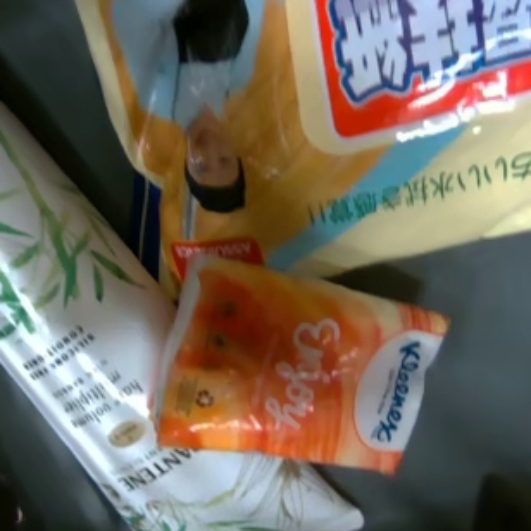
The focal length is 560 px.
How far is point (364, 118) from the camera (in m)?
0.136
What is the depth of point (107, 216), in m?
0.188
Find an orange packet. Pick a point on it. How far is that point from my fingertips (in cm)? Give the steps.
Where the fingertips would meet: at (229, 506), depth ~ 9.5 cm
Orange packet: at (299, 357), depth ~ 14.9 cm
Ahead = object depth - fingertip depth = 14.9 - 9.5 = 5.4 cm
Right of the fingertips ~ 1.8 cm
Down from the fingertips ~ -2.1 cm
Straight-line distance = sqrt(ahead**2 + right**2 + down**2) = sqrt(5.4**2 + 1.8**2 + (-2.1)**2) = 6.1 cm
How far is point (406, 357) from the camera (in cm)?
15.6
